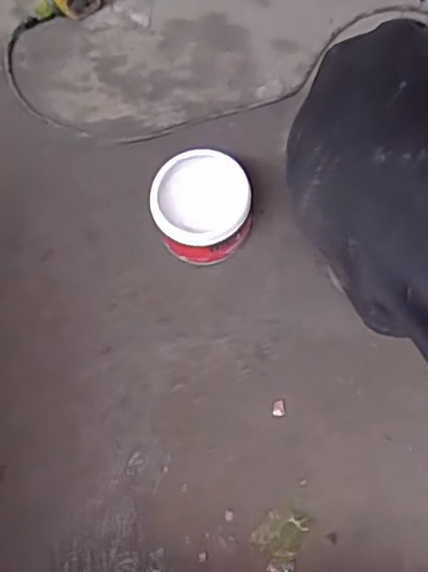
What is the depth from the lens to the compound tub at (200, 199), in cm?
70.9
